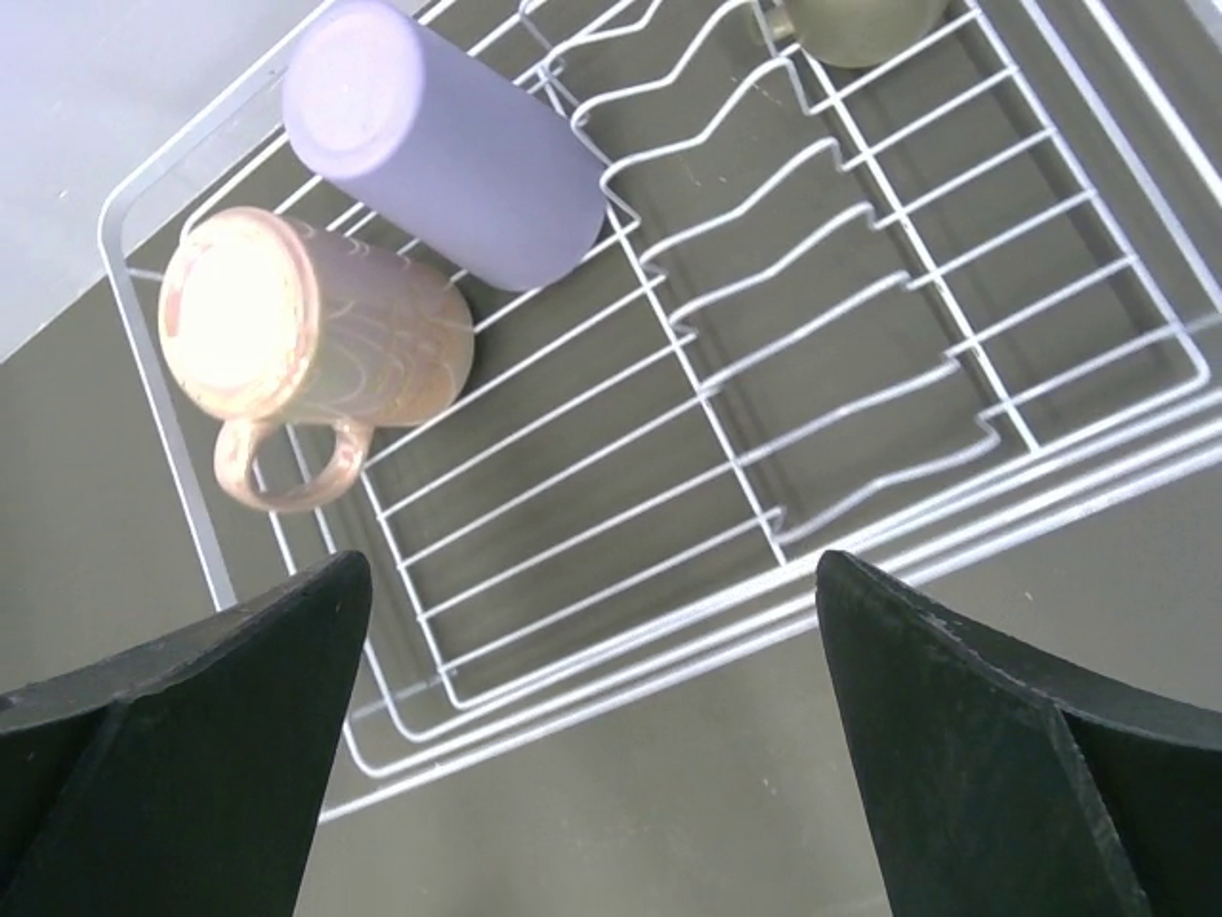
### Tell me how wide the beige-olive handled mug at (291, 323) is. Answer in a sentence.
It's about 12.6 centimetres across.

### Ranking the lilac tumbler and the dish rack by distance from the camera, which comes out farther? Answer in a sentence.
It's the dish rack.

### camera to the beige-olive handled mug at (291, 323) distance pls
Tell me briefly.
Approximately 28.0 centimetres.

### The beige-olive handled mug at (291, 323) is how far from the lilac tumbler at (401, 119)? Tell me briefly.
Close to 8.7 centimetres.

